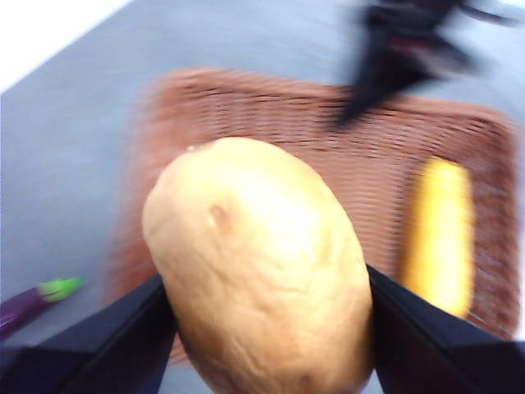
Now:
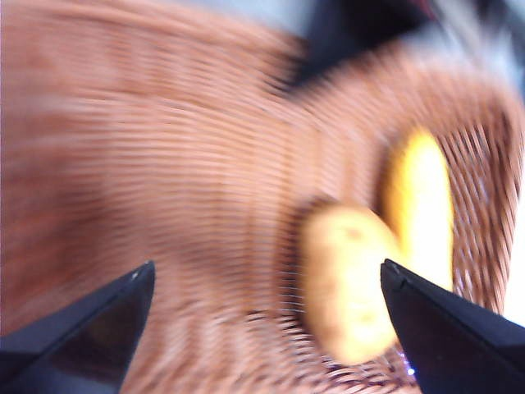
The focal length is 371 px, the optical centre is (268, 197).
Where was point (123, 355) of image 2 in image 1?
on the gripper
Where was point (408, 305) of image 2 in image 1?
on the gripper
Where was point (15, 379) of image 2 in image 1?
on the gripper
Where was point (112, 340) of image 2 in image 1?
on the gripper
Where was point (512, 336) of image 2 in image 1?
on the gripper
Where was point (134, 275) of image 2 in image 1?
on the gripper
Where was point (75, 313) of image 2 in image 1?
on the gripper
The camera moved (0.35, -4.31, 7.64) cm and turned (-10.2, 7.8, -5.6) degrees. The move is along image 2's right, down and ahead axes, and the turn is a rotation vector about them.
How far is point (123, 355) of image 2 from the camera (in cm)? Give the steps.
In image 1: it moves with the camera, so can't triangulate
Depth ≈ 10.3 cm
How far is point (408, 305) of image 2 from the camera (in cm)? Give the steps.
In image 1: it moves with the camera, so can't triangulate
Depth ≈ 10.6 cm
